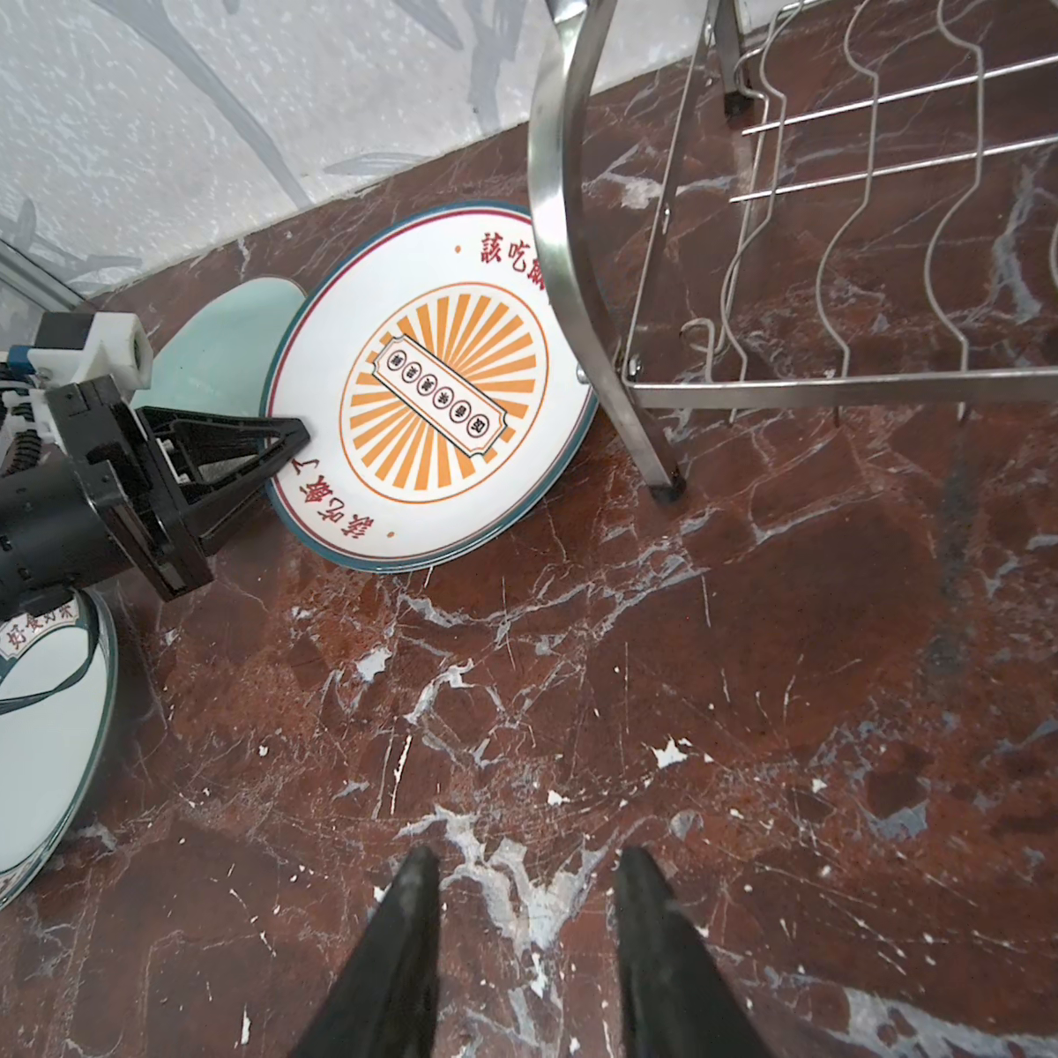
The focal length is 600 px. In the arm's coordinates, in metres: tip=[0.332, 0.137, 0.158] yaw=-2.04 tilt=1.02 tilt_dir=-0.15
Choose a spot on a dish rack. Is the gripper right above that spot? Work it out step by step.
Dish rack: at (861, 200)
Spot straight below the gripper: (701, 866)
Gap right in the image: about 0.115 m
Gap up in the image: about 0.264 m
Image right, in the arm's axes = (cos(yaw), sin(yaw)) = (cos(-2.04), sin(-2.04)) = (-0.452, -0.892)
Image up, in the arm's axes = (-sin(yaw), cos(yaw)) = (0.892, -0.452)
Move = gap right * image right + gap up * image up = 0.115 * (-0.452, -0.892) + 0.264 * (0.892, -0.452) = (0.184, -0.222) m
Target = tip + move = (0.332, 0.137) + (0.184, -0.222) = (0.516, -0.085) m
Length of the move = sqrt(0.184^2 + (-0.222)^2) = 0.288 m
Lined up (within 0.02 m)? 0.288 >= 0.02, so no
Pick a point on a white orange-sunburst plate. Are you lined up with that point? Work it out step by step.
White orange-sunburst plate: at (427, 361)
Spot straight below the gripper: (701, 866)
Gap right in the image: about -0.105 m
Gap up in the image: about 0.228 m
Image right, in the arm's axes = (cos(yaw), sin(yaw)) = (cos(-2.04), sin(-2.04)) = (-0.452, -0.892)
Image up, in the arm's axes = (-sin(yaw), cos(yaw)) = (0.892, -0.452)
Move = gap right * image right + gap up * image up = -0.105 * (-0.452, -0.892) + 0.228 * (0.892, -0.452) = (0.251, -0.009) m
Target = tip + move = (0.332, 0.137) + (0.251, -0.009) = (0.583, 0.128) m
Length of the move = sqrt(0.251^2 + (-0.009)^2) = 0.251 m
Lined up (within 0.02 m)? 0.251 >= 0.02, so no
